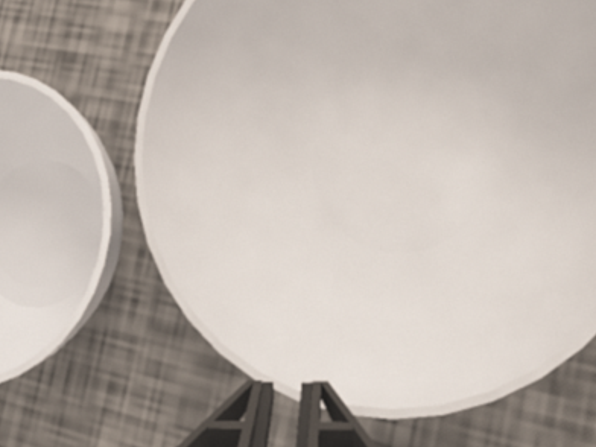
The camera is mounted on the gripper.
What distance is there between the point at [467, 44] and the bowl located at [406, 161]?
Measured in 3D, the distance from the point at [467, 44] to the bowl located at [406, 161] is 51 mm.
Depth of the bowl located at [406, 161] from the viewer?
The camera sees the bowl located at [406, 161] at a depth of 245 mm.
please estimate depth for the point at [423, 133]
From the lens, the point at [423, 133] is about 244 mm away.
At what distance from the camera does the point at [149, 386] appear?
Relative to the camera, the point at [149, 386] sits at a depth of 274 mm.
